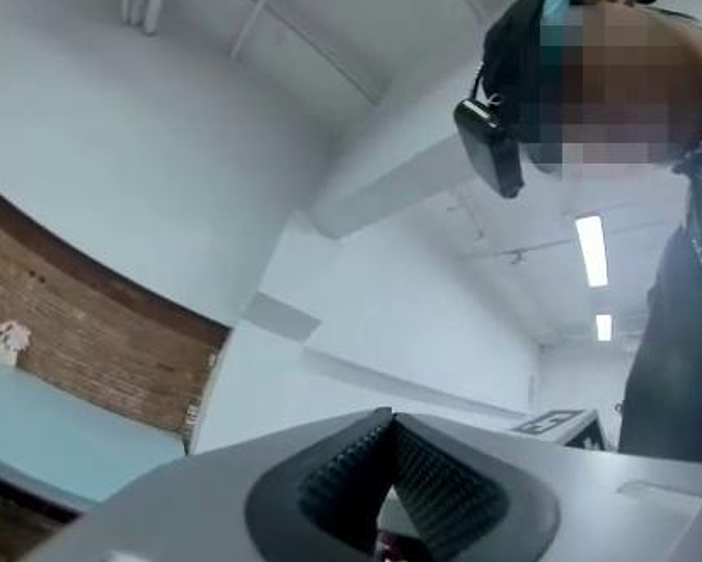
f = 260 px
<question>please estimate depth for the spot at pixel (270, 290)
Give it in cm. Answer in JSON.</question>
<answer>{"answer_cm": 136.1}</answer>
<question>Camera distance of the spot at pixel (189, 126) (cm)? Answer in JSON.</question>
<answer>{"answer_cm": 140.1}</answer>
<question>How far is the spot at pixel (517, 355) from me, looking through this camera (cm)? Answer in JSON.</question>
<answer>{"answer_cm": 373.8}</answer>
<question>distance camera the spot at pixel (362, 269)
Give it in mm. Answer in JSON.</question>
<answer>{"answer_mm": 2047}</answer>
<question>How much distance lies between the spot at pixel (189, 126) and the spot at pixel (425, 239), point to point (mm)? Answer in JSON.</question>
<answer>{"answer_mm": 2230}</answer>
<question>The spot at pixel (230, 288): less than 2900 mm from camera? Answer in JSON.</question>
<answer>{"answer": true}</answer>
